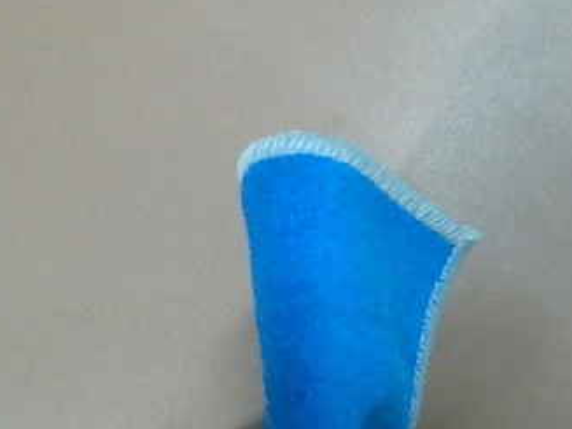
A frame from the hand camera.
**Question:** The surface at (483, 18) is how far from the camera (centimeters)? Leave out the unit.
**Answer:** 29.1

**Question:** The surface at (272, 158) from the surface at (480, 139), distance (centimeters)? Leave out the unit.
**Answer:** 15.0

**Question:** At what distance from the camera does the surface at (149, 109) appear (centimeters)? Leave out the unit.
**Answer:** 31.6

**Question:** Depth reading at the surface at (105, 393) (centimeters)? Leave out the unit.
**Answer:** 31.3

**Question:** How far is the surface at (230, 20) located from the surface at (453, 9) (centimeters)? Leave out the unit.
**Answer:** 9.9

